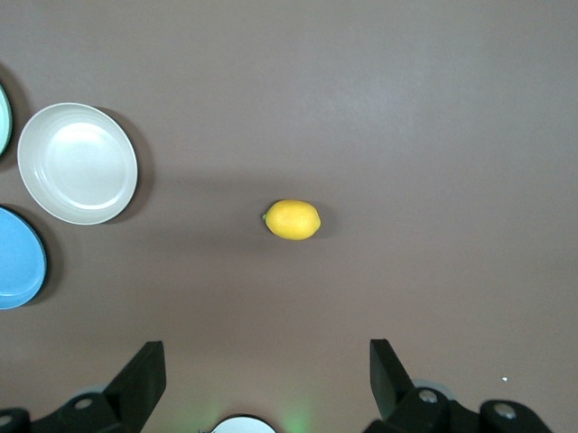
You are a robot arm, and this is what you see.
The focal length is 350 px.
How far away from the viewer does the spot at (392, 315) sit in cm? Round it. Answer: about 63 cm
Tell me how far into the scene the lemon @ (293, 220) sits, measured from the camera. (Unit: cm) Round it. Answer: about 54 cm
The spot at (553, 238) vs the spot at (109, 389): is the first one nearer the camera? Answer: no
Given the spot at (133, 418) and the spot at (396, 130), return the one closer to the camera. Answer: the spot at (133, 418)
